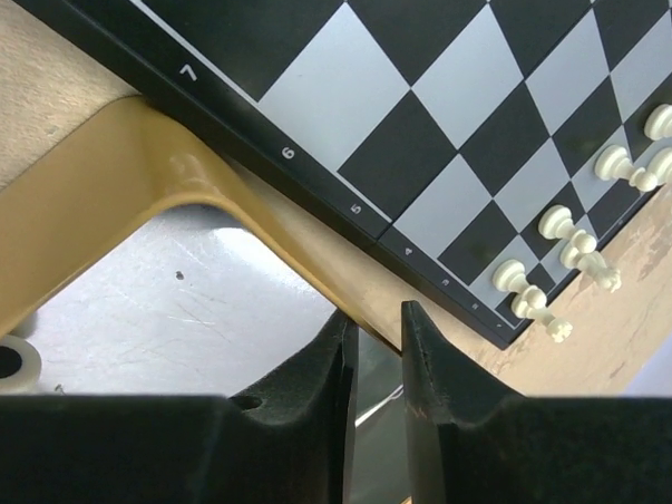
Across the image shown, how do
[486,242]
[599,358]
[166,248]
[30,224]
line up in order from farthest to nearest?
[599,358]
[486,242]
[166,248]
[30,224]

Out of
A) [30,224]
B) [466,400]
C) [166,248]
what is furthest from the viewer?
[166,248]

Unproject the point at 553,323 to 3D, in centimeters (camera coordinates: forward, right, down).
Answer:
(21.7, 10.2, 3.4)

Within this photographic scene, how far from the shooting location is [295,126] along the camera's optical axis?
12.6cm

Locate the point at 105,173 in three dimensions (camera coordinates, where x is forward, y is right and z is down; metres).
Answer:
(0.099, -0.045, -0.015)

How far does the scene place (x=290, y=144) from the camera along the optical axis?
0.128 meters

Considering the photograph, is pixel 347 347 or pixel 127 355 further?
pixel 127 355

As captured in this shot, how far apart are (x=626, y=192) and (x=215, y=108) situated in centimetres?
20.4

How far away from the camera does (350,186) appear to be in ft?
0.477

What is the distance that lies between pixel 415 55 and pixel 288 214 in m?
0.060

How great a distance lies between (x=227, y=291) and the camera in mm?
163

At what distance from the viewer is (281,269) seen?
169mm

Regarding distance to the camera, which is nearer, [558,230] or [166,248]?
[166,248]

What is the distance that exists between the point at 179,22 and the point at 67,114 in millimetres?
36

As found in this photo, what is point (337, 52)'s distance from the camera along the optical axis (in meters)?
0.120

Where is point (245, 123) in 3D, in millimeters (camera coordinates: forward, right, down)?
(120, -21, -31)

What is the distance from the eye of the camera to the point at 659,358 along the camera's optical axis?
0.499 metres

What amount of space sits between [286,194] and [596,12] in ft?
0.386

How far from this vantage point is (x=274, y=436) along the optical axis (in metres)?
0.045

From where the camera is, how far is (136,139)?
10.3 cm

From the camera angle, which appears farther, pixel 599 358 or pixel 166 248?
pixel 599 358

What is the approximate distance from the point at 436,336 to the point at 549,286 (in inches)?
6.40
